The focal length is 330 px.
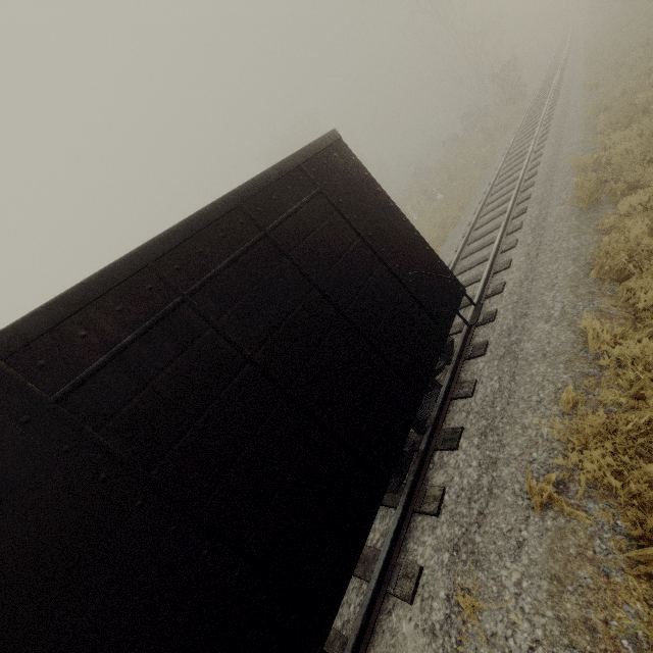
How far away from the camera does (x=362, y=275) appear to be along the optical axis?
470 centimetres

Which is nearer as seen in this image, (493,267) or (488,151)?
(493,267)

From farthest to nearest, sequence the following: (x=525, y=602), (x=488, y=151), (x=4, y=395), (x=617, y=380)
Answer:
(x=488, y=151) > (x=617, y=380) > (x=525, y=602) > (x=4, y=395)

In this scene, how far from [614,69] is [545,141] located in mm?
5536

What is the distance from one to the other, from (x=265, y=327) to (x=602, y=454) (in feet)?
13.7

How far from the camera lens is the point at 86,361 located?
8.52ft

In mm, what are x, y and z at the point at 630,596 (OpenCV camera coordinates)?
(2718, 2417, 2924)

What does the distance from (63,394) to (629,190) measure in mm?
11556

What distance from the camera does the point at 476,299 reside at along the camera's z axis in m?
7.58

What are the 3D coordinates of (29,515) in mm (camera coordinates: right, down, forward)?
(-1959, 1247, 2150)

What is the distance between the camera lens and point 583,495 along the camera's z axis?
3.60 m

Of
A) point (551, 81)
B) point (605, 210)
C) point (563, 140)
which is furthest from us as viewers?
point (551, 81)

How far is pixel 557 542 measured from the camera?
11.1ft

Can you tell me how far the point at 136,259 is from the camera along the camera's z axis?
3.00m

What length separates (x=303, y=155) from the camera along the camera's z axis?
15.5ft

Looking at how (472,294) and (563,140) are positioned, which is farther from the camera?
(563,140)

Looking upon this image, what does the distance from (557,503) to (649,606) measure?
93 centimetres

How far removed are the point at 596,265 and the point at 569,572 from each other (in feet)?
17.0

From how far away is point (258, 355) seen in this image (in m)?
3.43

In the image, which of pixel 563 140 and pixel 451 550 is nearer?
pixel 451 550

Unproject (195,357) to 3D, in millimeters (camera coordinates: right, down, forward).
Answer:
(-1232, 292, 3068)

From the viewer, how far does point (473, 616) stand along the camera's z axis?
3365mm
